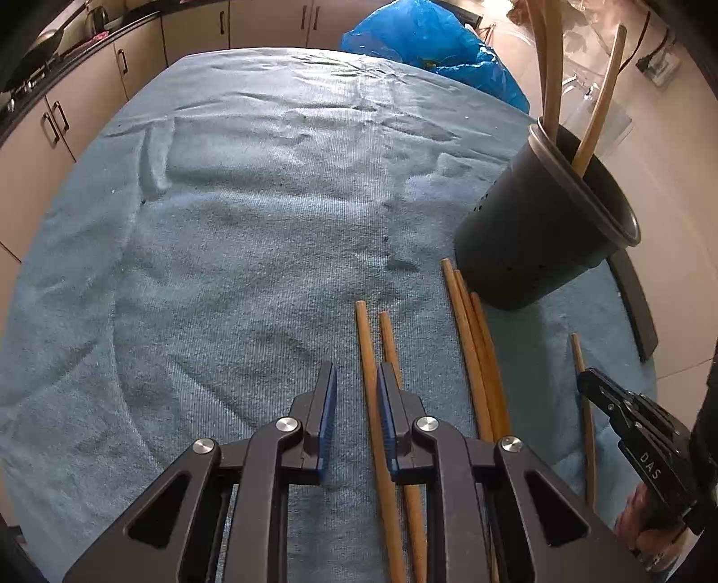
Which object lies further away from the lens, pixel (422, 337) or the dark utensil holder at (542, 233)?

pixel (422, 337)

